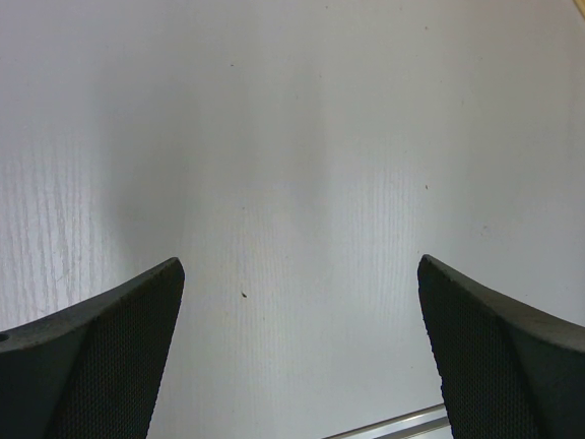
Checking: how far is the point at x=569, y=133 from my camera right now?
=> about 421 millimeters
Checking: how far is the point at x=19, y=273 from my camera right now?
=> about 238 millimeters
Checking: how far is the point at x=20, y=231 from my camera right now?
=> about 236 millimeters
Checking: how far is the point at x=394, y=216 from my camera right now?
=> about 339 millimeters
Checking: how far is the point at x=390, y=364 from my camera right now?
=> about 349 millimeters
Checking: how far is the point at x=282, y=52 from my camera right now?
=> about 289 millimeters
